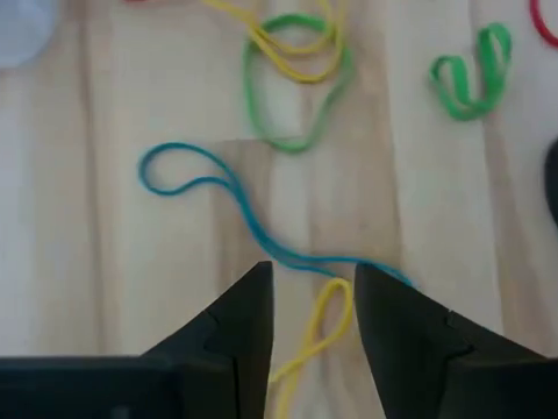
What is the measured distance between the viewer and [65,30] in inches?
7.13

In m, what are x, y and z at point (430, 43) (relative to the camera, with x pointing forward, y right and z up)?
(0.181, 0.073, 0.080)

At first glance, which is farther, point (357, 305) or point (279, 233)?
point (279, 233)

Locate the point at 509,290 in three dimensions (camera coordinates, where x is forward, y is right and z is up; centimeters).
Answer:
(17.3, 10.7, -3.8)

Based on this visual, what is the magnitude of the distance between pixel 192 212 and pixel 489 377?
145 mm

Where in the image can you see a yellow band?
(315, 332)

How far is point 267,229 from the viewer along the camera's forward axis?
174 mm

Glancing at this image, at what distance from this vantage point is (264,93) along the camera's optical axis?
0.588 feet

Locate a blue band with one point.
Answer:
[256, 227]

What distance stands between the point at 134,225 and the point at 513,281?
0.585ft

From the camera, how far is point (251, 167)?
17.7cm

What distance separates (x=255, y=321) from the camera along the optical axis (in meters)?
0.071

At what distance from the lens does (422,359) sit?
6.5 centimetres

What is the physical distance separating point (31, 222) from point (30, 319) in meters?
0.044

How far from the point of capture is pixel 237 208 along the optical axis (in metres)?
0.175

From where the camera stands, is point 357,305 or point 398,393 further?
point 357,305

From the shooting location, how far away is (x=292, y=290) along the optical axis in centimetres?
17.2

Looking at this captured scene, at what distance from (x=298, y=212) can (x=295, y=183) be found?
1.4 centimetres

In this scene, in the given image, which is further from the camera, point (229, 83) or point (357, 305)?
point (229, 83)
